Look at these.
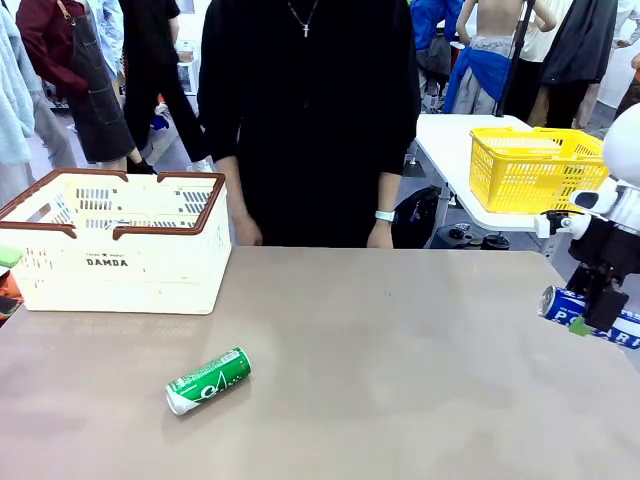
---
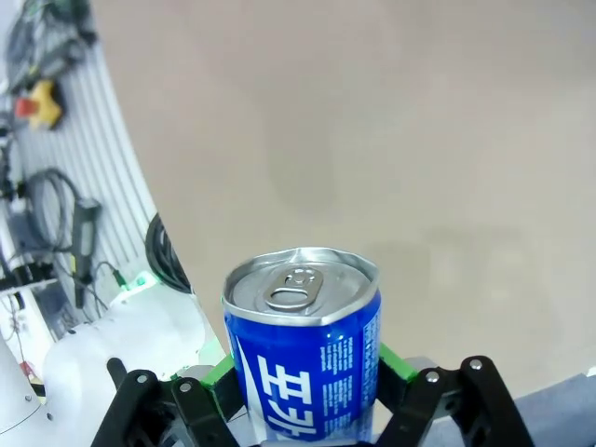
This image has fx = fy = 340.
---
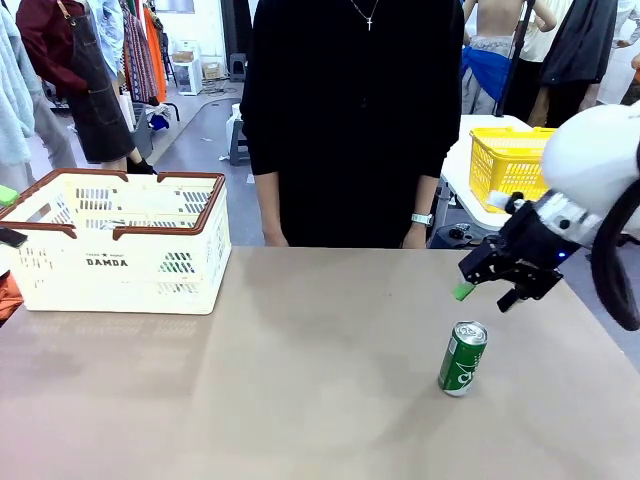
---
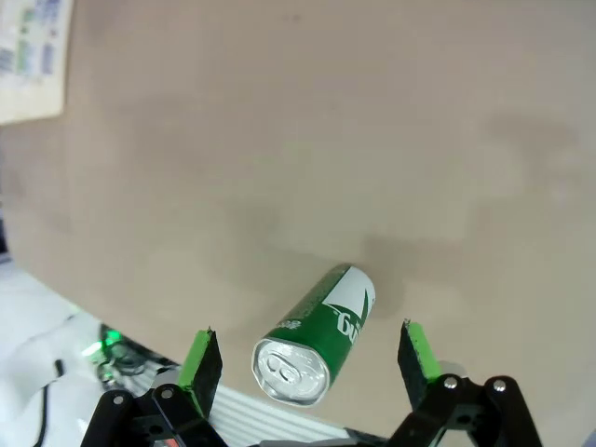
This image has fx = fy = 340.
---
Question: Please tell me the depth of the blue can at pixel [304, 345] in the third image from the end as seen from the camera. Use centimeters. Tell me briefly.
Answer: 8.7 centimetres, roughly.

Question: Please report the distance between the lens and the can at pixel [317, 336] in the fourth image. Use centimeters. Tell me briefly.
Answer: 19.0 centimetres or so.

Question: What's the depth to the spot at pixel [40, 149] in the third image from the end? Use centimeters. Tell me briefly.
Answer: 61.1 centimetres from the camera.

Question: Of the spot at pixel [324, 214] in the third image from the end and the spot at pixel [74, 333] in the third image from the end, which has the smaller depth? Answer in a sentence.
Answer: I'd say the spot at pixel [324, 214] in the third image from the end.

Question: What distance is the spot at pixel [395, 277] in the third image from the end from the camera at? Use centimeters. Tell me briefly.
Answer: Roughly 27.5 centimetres from the viewpoint.

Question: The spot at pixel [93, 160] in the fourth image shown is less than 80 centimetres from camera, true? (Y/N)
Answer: Y.

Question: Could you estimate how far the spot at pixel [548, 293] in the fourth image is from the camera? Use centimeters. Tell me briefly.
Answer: About 23.5 centimetres.

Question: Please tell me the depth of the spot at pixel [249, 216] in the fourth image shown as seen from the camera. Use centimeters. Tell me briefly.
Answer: 33.0 centimetres from the camera.

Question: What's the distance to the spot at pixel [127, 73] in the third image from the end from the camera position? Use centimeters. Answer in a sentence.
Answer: The depth is 32.8 centimetres.

